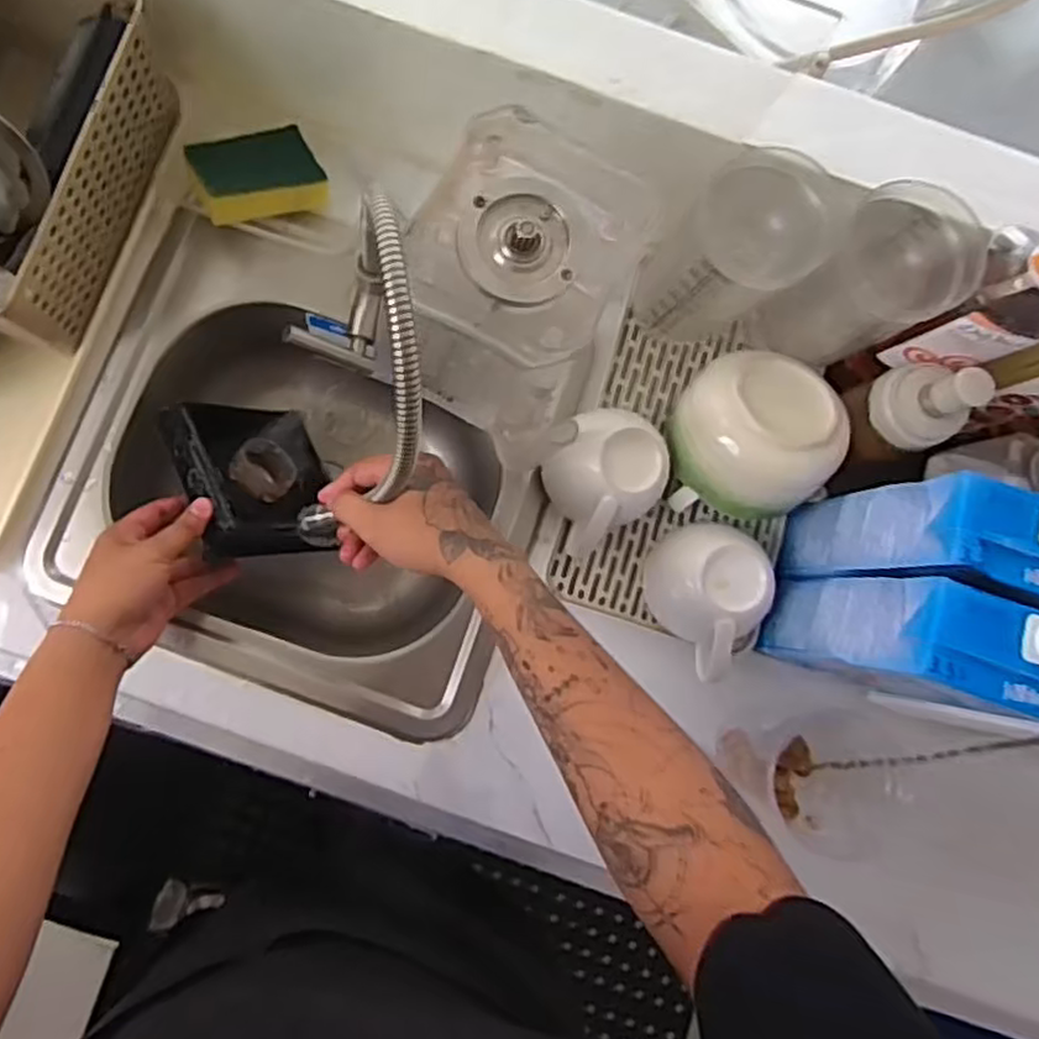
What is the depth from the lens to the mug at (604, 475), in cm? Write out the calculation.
Edge pixels: (551, 505), (659, 431)
Real size parallel to the image plane: about 10.1 cm
Size in pixels = sqrt((659 - 551)^2 + (505 - 431)^2) = 131 px
Focal length: about 790 px
Depth = focal length * real size / size in pixels = 790 * 10.1 / 131 = 60.9 cm
